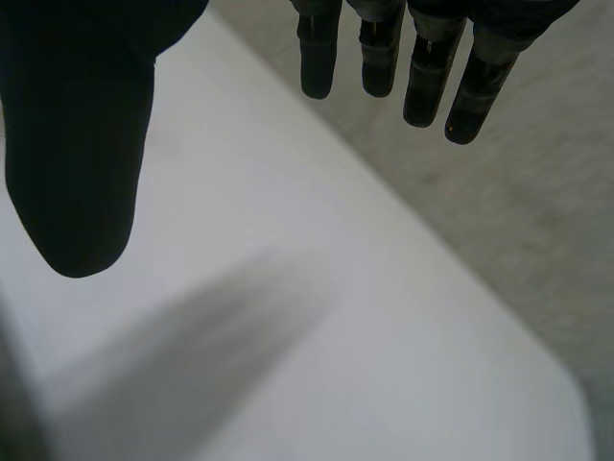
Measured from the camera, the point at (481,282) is 70.3 cm away.
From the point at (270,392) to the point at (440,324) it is 30.6 cm.
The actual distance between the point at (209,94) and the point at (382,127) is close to 32.8 cm.
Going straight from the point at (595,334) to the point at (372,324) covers 47.1 cm.
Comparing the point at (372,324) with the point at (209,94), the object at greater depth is the point at (209,94).
